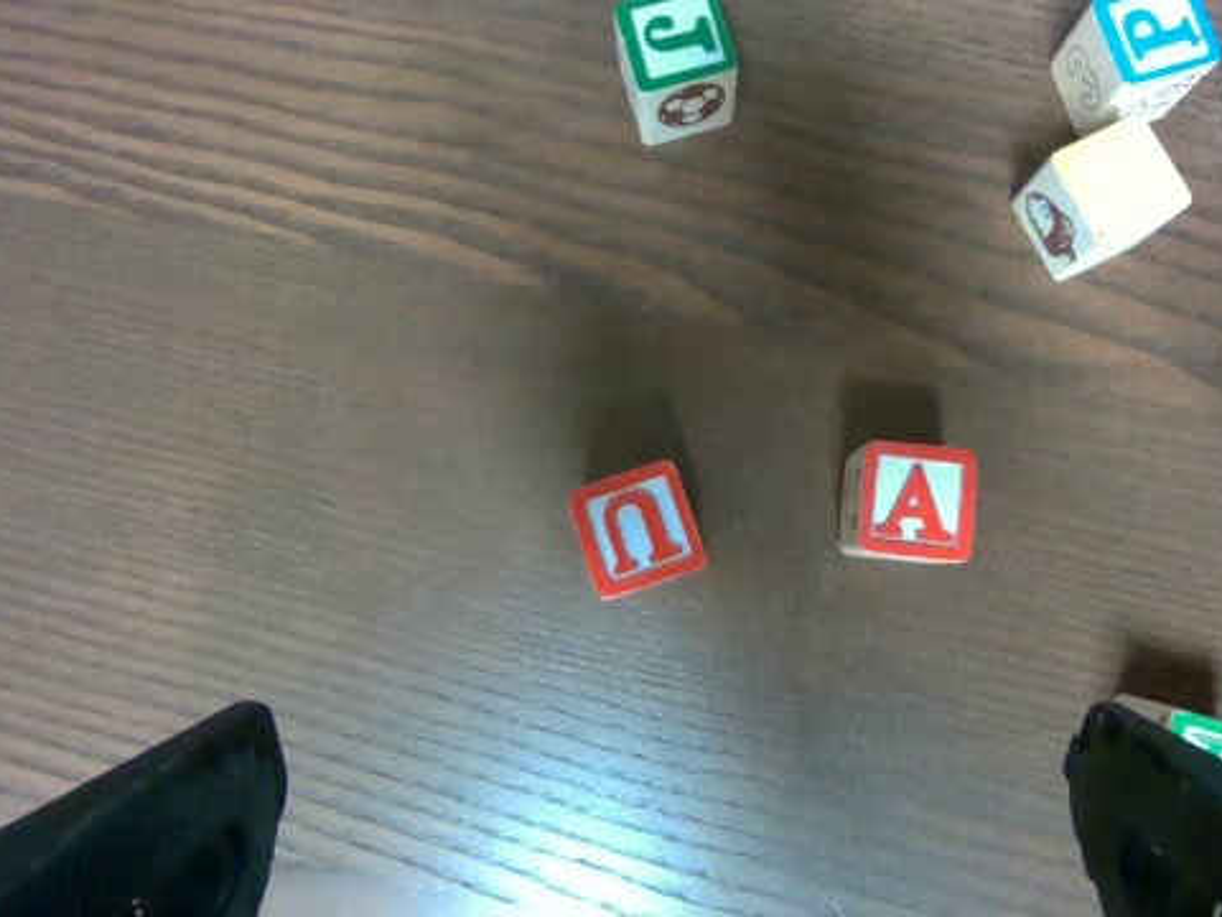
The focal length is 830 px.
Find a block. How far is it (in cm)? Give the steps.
Location: (675, 47)
Edges: (625, 76), (735, 54)
Size in the image = √((735 - 625)² + (76 - 54)²) = 112 px
Actual size ≈ 3.2 cm
Depth = focal length × actual size / size in the image = 830 × 3.2 / 112 = 23.7 cm
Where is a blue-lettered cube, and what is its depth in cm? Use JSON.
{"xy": [1139, 49], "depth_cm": 23.2}
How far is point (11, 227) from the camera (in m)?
0.265
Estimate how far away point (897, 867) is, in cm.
23.4
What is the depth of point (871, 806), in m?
0.237
